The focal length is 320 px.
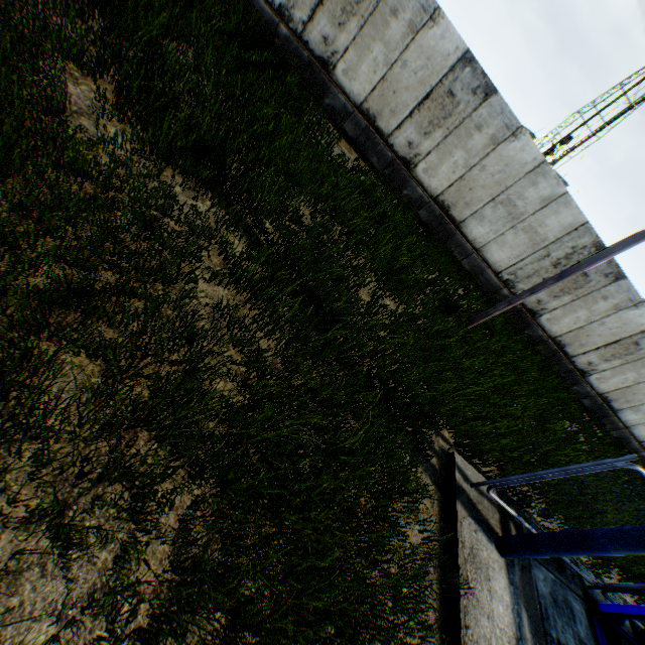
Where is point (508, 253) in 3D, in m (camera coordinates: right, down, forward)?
(6.43, -2.39, 11.16)

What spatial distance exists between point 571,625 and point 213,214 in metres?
8.71

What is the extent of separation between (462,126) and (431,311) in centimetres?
602

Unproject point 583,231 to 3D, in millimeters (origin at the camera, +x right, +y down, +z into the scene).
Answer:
(8192, -2868, 10141)

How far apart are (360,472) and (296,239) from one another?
156 inches

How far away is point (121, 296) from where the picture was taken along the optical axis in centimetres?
296

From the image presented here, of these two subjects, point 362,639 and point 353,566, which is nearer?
point 362,639

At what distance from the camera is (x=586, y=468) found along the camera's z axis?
432 cm

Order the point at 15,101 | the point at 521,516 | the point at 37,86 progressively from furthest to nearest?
the point at 521,516, the point at 37,86, the point at 15,101

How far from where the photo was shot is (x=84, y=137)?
11.9 feet

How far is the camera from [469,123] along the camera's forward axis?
930 cm

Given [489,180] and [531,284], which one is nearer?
[489,180]

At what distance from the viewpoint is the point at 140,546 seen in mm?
2406

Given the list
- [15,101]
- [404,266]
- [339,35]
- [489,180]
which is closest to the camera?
[15,101]

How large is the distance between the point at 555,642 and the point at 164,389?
675 centimetres

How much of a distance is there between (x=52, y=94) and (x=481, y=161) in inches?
402

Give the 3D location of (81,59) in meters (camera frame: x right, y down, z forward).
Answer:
(-3.15, -3.42, 4.20)

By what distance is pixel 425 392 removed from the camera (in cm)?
566

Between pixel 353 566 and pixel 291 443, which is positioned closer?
pixel 291 443

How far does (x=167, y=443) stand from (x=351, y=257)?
5143 millimetres

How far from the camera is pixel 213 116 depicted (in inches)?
194

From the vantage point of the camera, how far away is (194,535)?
2.52 m

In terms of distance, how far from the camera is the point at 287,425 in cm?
331
